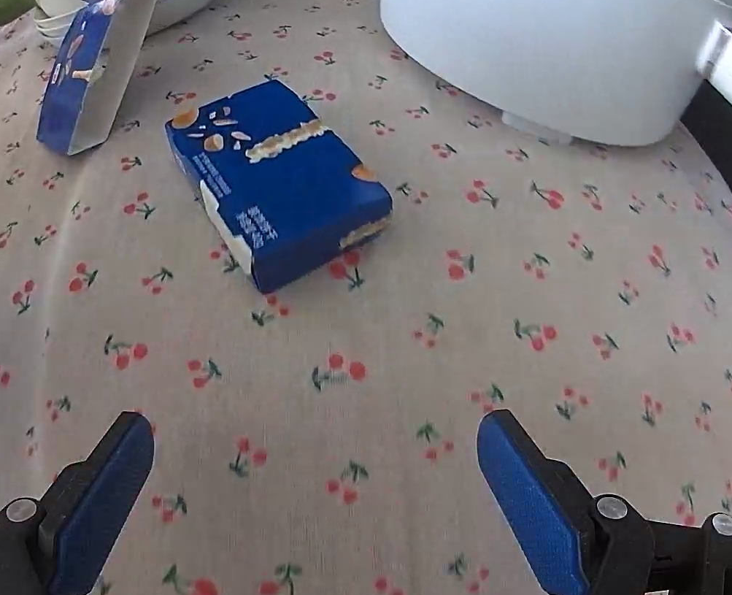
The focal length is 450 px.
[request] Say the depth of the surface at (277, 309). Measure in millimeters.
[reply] I'd estimate 159 millimeters.
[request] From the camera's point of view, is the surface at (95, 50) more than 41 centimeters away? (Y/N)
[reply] N
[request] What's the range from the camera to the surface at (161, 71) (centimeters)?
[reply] The depth is 22.8 centimeters.
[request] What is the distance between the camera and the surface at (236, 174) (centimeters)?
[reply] About 15.9 centimeters from the camera.
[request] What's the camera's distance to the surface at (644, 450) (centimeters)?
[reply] Looks like 14.1 centimeters.
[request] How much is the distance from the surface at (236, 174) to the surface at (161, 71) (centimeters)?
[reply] Looks like 13.7 centimeters.
